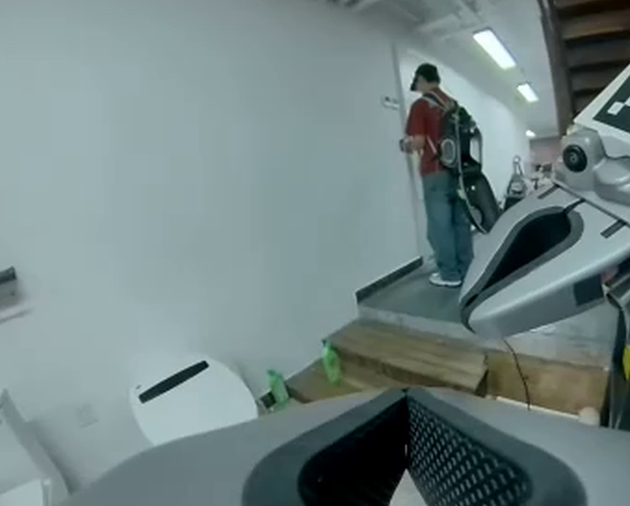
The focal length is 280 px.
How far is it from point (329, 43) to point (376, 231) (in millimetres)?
1435

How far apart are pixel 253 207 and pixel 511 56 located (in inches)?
138.20

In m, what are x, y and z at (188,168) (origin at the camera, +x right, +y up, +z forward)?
(-0.614, 0.391, 1.340)

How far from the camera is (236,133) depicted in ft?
4.804

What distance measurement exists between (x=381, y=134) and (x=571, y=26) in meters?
1.755

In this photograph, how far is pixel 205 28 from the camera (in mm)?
1288

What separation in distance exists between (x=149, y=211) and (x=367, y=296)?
148.1cm

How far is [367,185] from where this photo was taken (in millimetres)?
2036

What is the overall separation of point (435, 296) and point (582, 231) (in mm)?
1869

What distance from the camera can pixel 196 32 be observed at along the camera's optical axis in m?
1.263

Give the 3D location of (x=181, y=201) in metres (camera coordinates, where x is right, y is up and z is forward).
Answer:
(-0.632, 0.231, 1.330)

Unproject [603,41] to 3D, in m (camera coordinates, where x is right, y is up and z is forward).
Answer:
(2.015, 1.666, 1.052)

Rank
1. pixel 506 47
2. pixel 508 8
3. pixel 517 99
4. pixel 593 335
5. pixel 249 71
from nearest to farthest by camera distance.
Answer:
pixel 593 335, pixel 249 71, pixel 508 8, pixel 506 47, pixel 517 99

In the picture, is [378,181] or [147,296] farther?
[378,181]

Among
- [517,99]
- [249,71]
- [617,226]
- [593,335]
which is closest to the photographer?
[617,226]

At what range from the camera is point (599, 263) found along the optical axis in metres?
0.088

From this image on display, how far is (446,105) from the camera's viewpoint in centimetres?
155.8

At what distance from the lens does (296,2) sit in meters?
1.561

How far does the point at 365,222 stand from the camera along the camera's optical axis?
6.703 ft

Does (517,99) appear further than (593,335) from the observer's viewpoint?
Yes

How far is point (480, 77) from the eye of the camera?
10.646 ft

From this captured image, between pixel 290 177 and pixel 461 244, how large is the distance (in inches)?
49.32

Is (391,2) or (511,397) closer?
(511,397)
